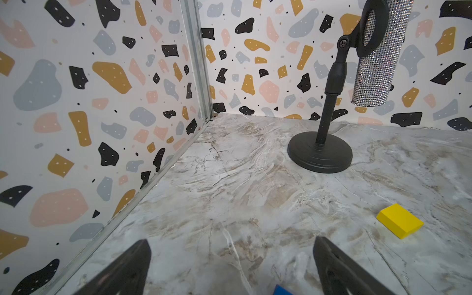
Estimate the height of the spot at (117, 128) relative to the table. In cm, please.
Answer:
8.4cm
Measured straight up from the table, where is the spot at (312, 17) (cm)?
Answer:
20.5cm
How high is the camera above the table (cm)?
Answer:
20.9cm
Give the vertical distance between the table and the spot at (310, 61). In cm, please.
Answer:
12.4cm
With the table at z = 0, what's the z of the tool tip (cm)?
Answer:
11.3cm
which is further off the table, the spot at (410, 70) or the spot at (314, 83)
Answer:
the spot at (410, 70)
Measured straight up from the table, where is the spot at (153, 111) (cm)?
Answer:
7.5cm
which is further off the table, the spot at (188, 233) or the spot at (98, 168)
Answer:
the spot at (98, 168)
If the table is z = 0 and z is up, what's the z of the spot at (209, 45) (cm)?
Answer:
17.0cm
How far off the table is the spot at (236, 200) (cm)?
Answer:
0.0cm
